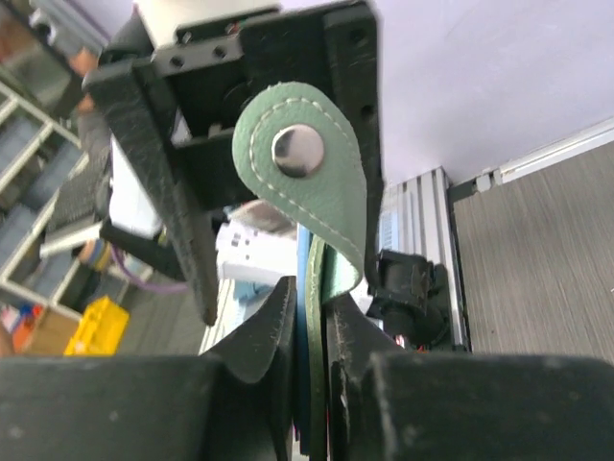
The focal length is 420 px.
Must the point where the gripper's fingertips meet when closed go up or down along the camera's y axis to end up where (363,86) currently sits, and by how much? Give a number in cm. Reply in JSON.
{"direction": "up", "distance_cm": 8.2}

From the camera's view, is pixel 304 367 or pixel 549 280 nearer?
pixel 304 367

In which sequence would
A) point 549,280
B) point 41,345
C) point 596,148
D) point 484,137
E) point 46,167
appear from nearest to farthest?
point 549,280 → point 596,148 → point 484,137 → point 41,345 → point 46,167

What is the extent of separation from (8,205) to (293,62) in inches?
161.25

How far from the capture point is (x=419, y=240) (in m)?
0.676

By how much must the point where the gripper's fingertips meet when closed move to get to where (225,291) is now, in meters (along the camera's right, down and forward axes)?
(-0.193, 0.125, 0.838)

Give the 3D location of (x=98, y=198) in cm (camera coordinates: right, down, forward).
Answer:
(-31.2, -4.8, 62.7)

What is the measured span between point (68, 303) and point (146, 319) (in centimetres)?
92.7

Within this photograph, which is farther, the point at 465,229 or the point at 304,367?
the point at 465,229

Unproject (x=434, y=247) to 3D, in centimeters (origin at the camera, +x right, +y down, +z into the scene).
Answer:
(20.0, 2.7, 64.8)

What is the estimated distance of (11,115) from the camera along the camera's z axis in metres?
3.719

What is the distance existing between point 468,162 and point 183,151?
64.2 cm

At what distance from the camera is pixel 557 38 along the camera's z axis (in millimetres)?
554

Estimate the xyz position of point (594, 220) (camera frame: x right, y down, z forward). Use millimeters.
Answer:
(361, -13, 507)

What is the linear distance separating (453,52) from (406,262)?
320 millimetres

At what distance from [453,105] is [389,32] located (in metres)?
0.158

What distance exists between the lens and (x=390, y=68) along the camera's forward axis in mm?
623

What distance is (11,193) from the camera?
3507mm

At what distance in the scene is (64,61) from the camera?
523mm

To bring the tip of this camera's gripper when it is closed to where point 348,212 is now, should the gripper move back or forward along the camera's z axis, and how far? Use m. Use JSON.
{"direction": "back", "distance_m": 0.036}

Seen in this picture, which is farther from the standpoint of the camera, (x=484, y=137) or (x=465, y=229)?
(x=484, y=137)

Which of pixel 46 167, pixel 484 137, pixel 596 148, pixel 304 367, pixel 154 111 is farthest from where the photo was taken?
pixel 46 167

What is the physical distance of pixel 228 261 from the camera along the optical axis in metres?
0.478

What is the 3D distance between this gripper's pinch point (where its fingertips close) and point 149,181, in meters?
0.091

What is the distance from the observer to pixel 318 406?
0.104 m

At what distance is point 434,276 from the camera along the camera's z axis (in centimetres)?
60.2

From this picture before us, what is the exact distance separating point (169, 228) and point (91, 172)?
0.656 m
